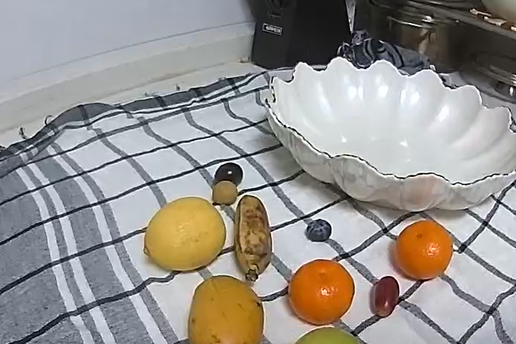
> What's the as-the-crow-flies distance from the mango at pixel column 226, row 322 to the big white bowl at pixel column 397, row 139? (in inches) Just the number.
13.8
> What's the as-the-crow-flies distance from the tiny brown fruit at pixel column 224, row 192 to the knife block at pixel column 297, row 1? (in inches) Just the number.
14.9
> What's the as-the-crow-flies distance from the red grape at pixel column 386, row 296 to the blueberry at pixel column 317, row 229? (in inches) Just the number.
3.5
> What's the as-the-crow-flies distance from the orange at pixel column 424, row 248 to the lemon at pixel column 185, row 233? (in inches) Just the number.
7.1
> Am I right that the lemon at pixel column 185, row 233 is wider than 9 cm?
No
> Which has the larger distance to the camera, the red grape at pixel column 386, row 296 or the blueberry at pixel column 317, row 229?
blueberry
